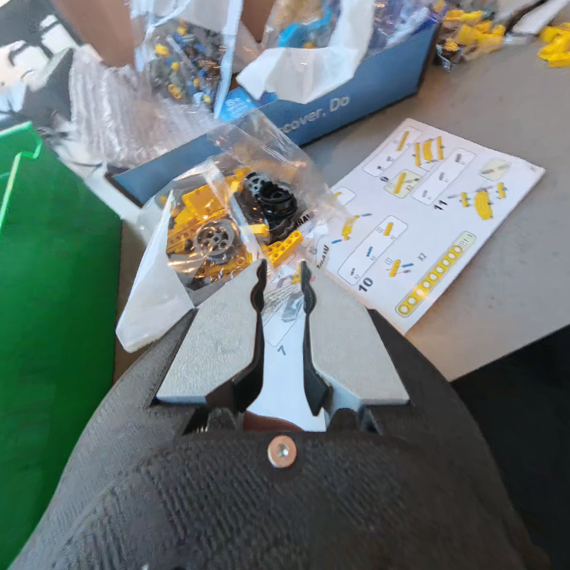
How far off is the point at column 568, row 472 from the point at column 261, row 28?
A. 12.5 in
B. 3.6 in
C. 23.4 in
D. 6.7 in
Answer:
C. 23.4 in
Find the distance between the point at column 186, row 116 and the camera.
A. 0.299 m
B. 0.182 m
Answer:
A. 0.299 m
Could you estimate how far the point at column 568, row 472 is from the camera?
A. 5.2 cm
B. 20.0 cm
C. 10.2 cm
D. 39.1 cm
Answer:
B. 20.0 cm
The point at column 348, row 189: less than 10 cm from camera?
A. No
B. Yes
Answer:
A. No
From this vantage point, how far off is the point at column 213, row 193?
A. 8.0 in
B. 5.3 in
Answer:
A. 8.0 in
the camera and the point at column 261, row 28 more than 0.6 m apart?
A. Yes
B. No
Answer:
B. No
